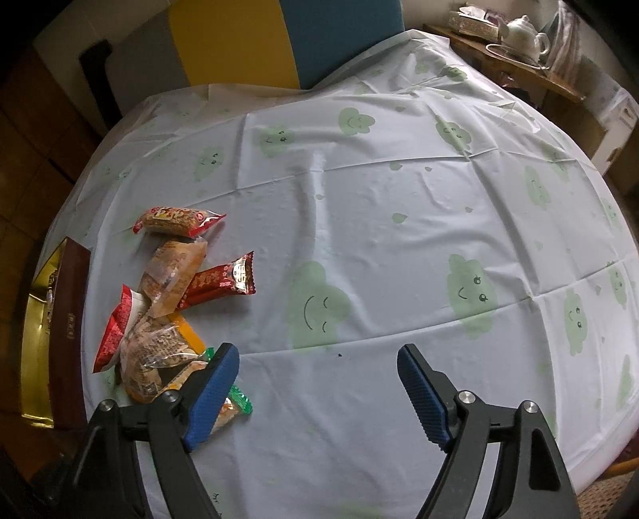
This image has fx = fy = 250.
How far into the scene is the point at (148, 336), counting from the camera? Answer in millimetres.
About 163 millimeters from the camera.
Which lies at the greater depth: the point at (109, 243) or the point at (378, 360)?
The point at (109, 243) is the more distant one.
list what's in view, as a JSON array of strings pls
["wrapped snacks", "open box with gold interior", "white tablecloth with green smiley pattern", "gripper jaws with blue pads", "white teapot", "yellow, blue and grey chair back or cushion", "wooden side table"]
Which object, the point at (195, 134) or the point at (429, 359), has more distance to the camera?
The point at (195, 134) is further.
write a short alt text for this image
Two gripper jaws reach over a table with a white and green patterned cloth, a pile of wrapped snacks and an open box at its edge.
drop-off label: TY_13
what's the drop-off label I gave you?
The drop-off label is TY_13.
Camera-to-green-edged pack at (239, 403) range? Answer in millimetres.
Around 148 millimeters.
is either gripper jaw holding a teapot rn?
No, neither is.
